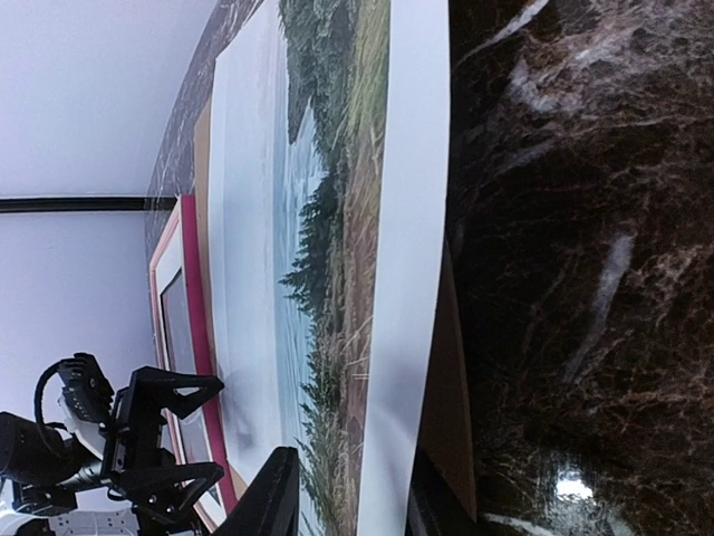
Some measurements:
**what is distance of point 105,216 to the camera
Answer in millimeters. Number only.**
883

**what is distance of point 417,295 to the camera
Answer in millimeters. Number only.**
119

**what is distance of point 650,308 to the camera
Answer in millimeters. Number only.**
70

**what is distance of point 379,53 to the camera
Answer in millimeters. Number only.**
135

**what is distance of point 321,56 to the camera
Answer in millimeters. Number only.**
172

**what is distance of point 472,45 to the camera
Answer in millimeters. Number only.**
106

